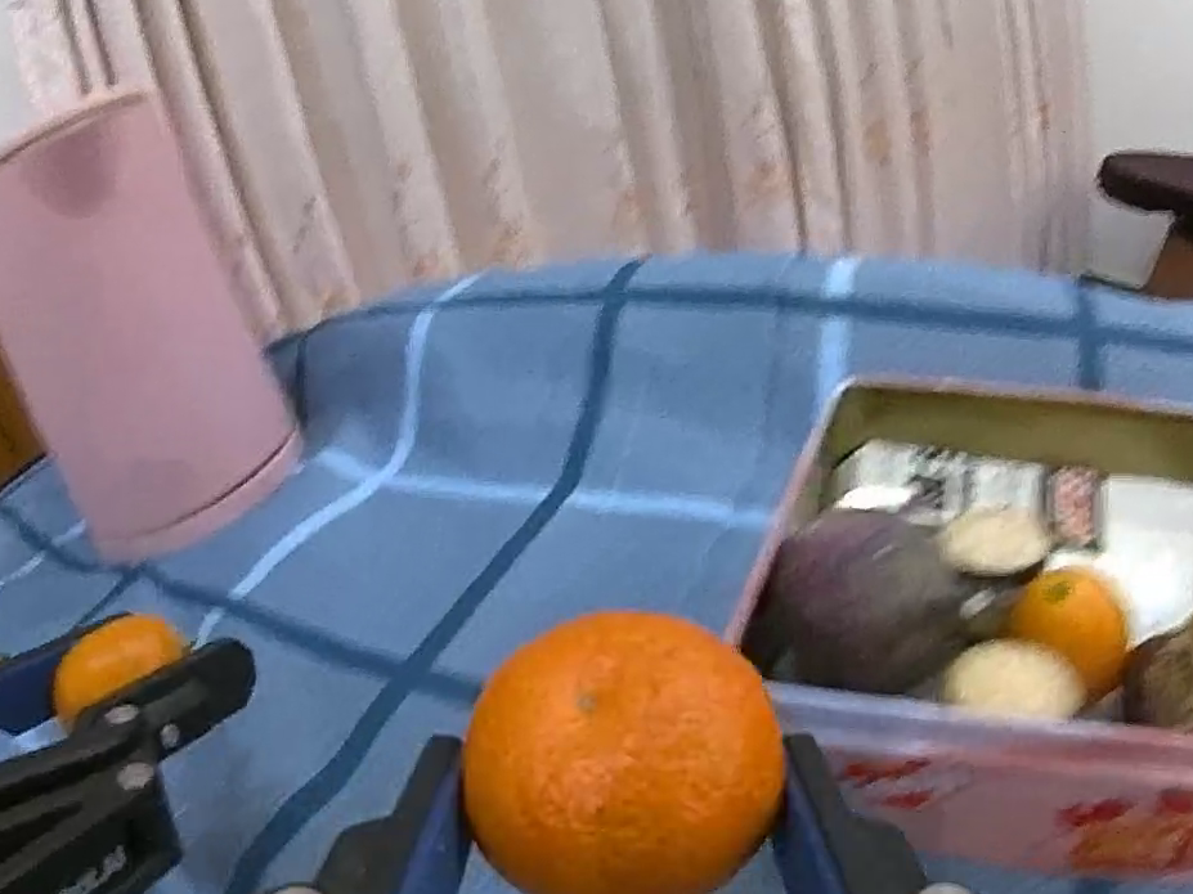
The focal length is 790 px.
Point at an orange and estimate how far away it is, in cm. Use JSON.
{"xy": [620, 771], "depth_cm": 9.7}
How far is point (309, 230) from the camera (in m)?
0.912
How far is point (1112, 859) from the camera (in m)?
0.142
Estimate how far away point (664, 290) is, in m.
0.344
